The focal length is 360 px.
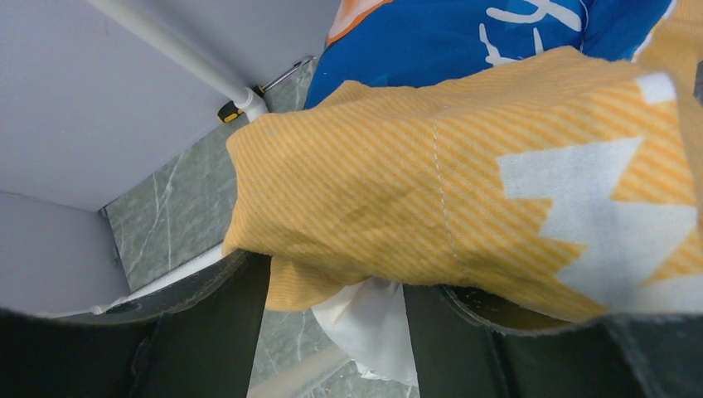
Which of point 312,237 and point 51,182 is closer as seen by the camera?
point 312,237

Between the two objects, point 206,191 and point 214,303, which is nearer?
point 214,303

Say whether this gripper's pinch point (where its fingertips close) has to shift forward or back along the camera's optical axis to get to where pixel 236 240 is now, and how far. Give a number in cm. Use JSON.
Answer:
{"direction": "back", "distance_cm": 3.5}

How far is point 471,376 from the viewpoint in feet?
0.212

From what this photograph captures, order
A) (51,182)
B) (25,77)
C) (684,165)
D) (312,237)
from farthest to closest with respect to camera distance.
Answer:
(51,182), (25,77), (312,237), (684,165)

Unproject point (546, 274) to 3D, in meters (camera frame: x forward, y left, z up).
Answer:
(0.079, -0.044, -0.016)

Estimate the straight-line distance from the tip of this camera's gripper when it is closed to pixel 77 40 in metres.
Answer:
0.419

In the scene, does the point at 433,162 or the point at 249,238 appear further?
the point at 249,238

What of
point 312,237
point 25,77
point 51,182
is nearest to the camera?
point 312,237

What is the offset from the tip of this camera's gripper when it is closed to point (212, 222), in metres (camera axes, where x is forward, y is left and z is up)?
(0.412, 0.210, -0.016)

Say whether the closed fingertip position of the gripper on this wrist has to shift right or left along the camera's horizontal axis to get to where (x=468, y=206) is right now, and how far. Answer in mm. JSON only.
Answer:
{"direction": "right", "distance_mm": 33}

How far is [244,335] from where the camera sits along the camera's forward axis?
111mm

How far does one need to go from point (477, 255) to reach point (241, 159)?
0.072 m

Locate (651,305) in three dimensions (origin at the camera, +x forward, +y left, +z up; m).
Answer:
(0.073, -0.062, -0.022)

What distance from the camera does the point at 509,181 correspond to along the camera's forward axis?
80 mm

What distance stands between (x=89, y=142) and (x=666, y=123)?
0.626m

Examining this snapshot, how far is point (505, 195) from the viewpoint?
8.0 centimetres

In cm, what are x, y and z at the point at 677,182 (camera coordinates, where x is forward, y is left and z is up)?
(6.8, -6.3, 0.4)

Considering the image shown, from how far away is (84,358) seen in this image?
48 millimetres

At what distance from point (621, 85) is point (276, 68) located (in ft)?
1.802

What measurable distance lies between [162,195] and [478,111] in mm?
623

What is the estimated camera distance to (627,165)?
72 mm

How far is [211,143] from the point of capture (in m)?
0.589

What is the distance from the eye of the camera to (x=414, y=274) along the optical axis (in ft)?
0.305

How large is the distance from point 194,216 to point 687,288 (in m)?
0.596

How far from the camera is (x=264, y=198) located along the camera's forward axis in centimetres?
10.3
